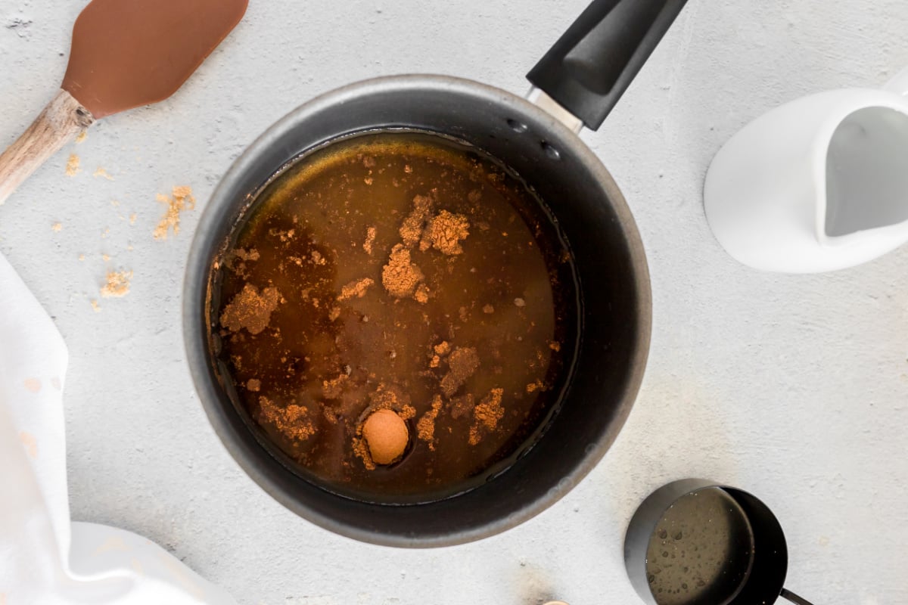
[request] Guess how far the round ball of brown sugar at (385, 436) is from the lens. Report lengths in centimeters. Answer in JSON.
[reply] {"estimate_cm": 34.4}
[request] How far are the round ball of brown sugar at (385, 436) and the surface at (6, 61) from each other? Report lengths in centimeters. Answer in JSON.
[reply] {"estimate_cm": 22.2}
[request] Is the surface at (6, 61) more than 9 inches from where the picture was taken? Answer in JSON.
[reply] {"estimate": true}
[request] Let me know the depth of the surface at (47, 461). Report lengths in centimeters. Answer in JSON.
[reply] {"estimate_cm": 34.6}
